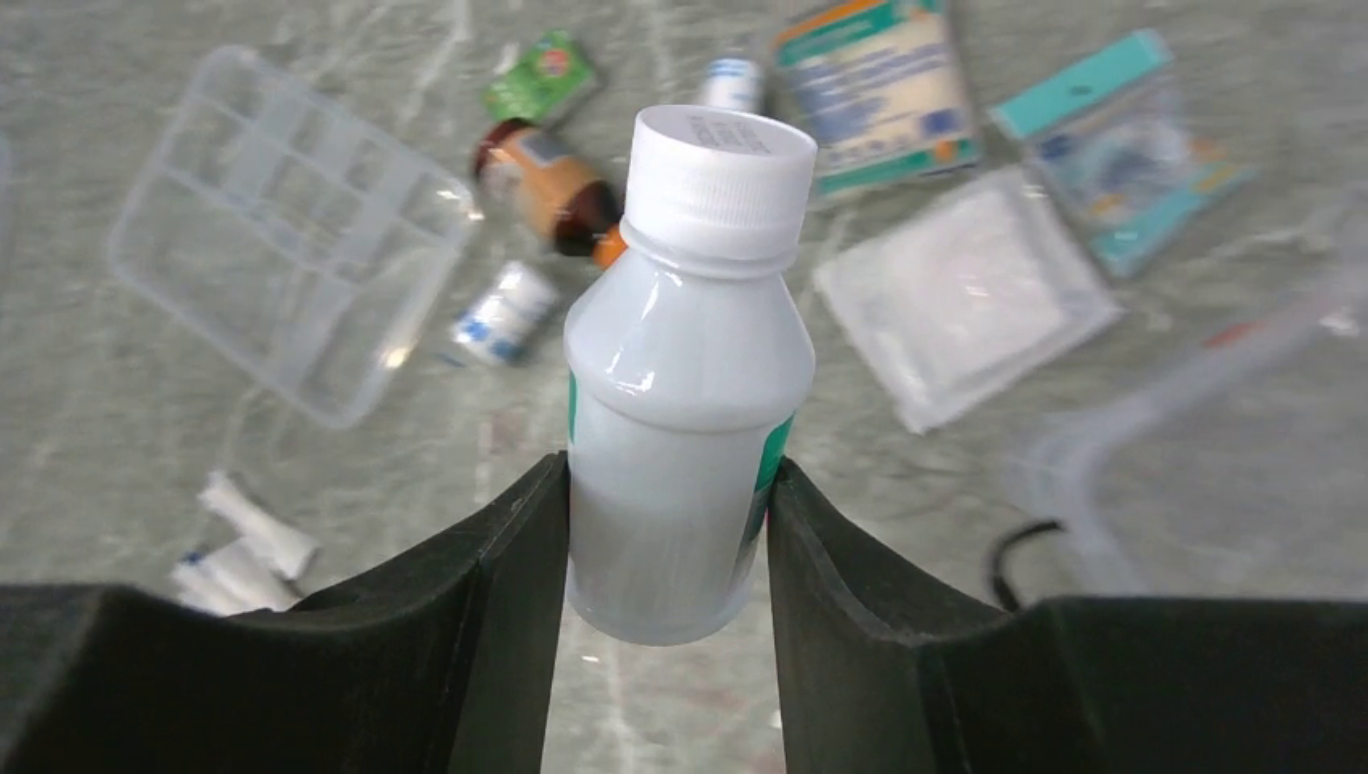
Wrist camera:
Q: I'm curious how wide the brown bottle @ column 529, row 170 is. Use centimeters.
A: around 3.8 centimeters
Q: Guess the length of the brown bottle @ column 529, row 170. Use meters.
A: around 0.078 meters
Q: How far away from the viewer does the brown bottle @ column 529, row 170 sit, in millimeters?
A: around 346 millimeters
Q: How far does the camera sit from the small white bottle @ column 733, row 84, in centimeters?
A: around 34.0 centimeters
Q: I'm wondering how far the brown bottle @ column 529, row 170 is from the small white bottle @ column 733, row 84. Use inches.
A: around 4.3 inches
